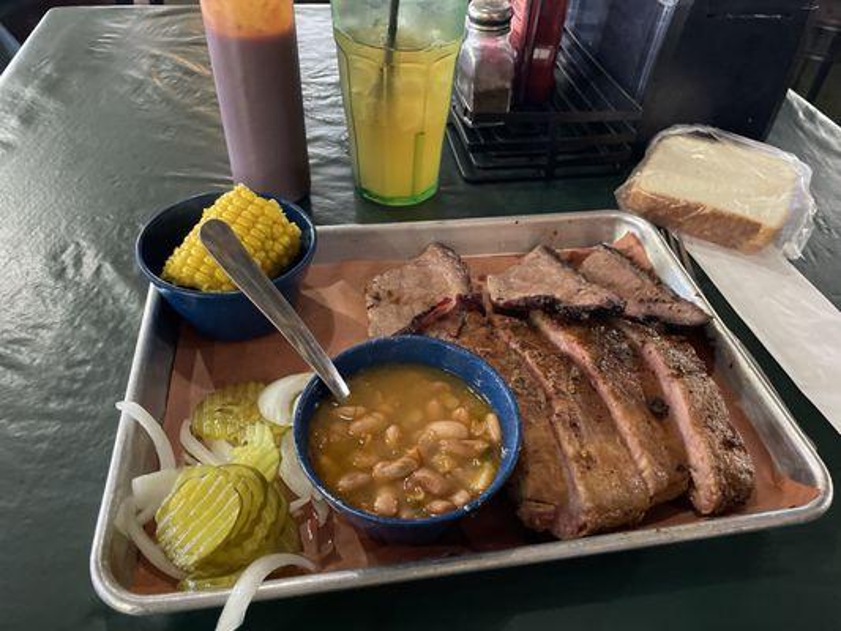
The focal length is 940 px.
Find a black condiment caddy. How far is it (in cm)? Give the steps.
Location: (551, 128)
Endpoints: (456, 158), (635, 101)
Apparent span = sqrt((635 - 456)**2 + (158 - 101)**2) = 188 px
Actual span ~ 13.4 cm
Depth = focal length * actual span / apparent span = 940 * 13.4 / 188 = 67.0 cm
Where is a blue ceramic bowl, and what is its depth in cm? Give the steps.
Location: (426, 358)
Endpoints: (333, 507), (480, 358)
Apparent span = sqrt((480 - 333)**2 + (507 - 358)**2) = 209 px
Actual span ~ 9.7 cm
Depth = focal length * actual span / apparent span = 940 * 9.7 / 209 = 43.6 cm
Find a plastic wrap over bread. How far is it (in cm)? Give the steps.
Location: (723, 190)
Endpoints: (635, 169), (814, 212)
Apparent span = sqrt((814 - 635)**2 + (212 - 169)**2) = 184 px
Actual span ~ 12.2 cm
Depth = focal length * actual span / apparent span = 940 * 12.2 / 184 = 62.3 cm
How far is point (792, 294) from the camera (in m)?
0.574
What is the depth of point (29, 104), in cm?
73.3
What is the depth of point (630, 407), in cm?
45.7
